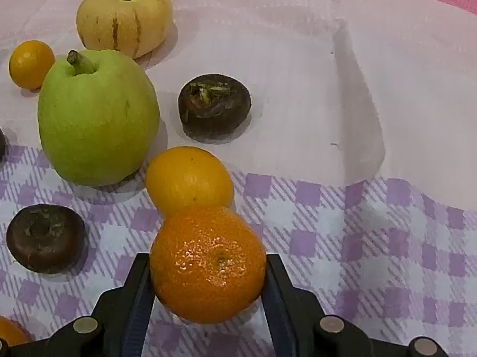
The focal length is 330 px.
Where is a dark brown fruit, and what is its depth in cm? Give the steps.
Position in the image: (214, 108)
Edge pixels: (178, 111), (251, 99)
Span in pixels = √((251 - 178)² + (111 - 99)²) = 74 px
True span ≈ 3.9 cm
Distance = focal length · true span / span in pixels = 330 · 3.9 / 74 = 17.4 cm
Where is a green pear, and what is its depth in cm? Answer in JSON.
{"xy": [98, 116], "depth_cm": 12.5}
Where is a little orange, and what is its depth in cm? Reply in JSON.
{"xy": [30, 64], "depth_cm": 19.4}
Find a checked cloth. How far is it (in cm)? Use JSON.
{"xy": [446, 244], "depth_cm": 13.2}
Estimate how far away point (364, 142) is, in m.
0.153
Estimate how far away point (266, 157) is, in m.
0.168
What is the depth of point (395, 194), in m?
0.132
